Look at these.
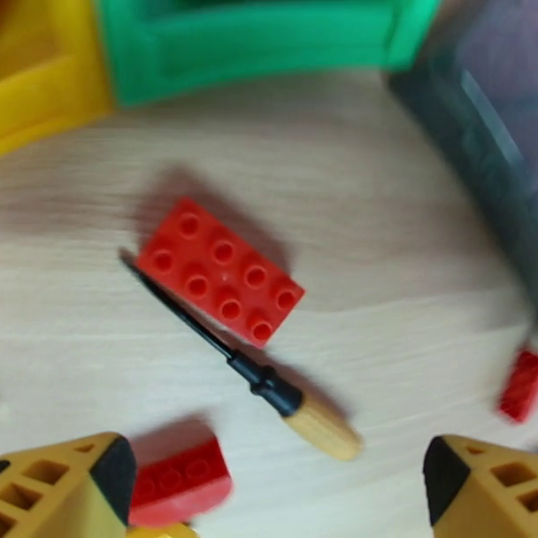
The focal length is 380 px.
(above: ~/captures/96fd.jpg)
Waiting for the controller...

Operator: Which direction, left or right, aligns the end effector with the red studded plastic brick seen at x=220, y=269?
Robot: My answer: left.
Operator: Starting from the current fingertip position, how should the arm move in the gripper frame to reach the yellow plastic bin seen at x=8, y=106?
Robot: 3.4 inches left, 3.7 inches up and 1.5 inches forward.
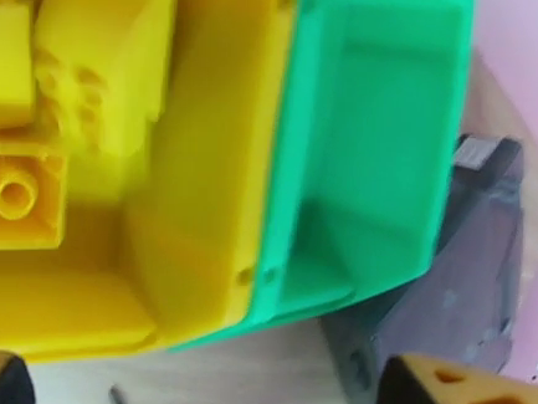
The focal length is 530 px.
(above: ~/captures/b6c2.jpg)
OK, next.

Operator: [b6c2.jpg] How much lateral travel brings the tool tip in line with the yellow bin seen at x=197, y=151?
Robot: 0.1 inches left, roughly.
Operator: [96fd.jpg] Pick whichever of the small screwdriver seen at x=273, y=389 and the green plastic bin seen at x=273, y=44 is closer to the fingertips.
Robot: Looks like the small screwdriver.
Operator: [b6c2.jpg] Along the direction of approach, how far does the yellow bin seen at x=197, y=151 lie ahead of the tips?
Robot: About 3.8 inches along the axis.
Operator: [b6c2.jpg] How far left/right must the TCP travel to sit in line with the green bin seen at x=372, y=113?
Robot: Approximately 3.4 inches right.
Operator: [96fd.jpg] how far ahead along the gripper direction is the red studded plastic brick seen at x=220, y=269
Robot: 2.7 inches along the approach axis.
